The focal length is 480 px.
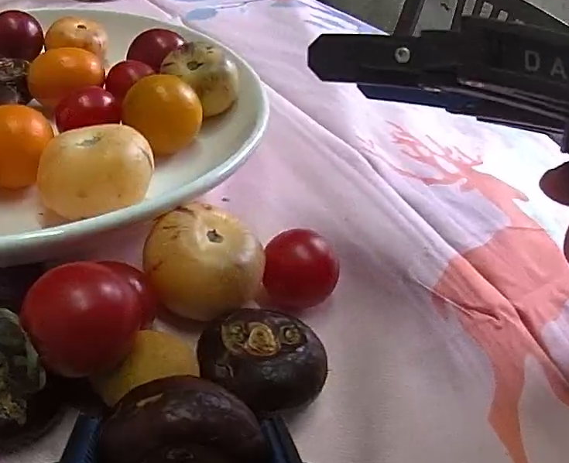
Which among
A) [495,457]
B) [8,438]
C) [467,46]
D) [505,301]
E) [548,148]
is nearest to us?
[8,438]

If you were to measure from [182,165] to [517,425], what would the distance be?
0.588 ft

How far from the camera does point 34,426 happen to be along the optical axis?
107 millimetres

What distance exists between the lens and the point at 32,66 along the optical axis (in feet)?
0.700

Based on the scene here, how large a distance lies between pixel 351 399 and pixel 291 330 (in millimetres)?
33

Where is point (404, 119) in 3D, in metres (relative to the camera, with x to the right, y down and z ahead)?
(0.089, -0.082, 0.334)

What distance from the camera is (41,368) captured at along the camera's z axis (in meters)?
0.113

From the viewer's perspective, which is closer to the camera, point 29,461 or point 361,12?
point 29,461

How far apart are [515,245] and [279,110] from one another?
0.162m

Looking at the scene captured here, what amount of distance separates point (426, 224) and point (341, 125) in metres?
0.090

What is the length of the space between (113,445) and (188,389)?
22 mm

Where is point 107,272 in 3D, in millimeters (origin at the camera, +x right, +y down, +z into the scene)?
(-44, 10, 114)

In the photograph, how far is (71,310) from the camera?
10.3 centimetres

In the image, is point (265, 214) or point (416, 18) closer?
point (265, 214)

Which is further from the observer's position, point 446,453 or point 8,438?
point 446,453

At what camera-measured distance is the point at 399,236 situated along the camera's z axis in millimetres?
225

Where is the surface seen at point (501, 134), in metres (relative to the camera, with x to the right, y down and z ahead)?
(0.185, -0.086, 0.368)

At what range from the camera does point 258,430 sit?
0.108 metres

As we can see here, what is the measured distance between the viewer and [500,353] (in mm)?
181

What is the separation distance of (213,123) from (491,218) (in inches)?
6.52

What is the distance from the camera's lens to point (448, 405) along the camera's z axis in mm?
156

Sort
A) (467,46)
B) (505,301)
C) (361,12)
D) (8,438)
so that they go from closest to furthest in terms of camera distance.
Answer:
(8,438)
(467,46)
(505,301)
(361,12)

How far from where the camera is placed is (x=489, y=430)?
15.1cm
